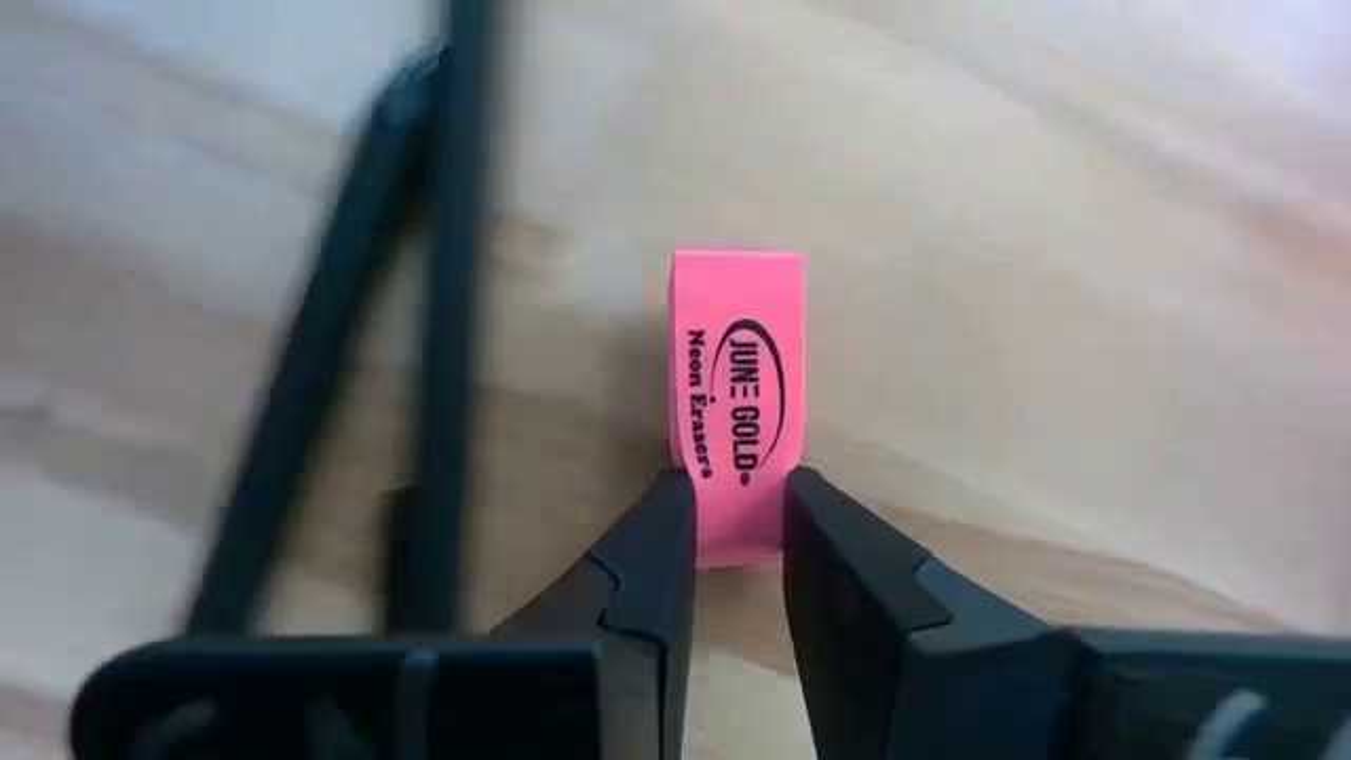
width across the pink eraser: 0.020 metres
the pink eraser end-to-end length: 0.046 metres
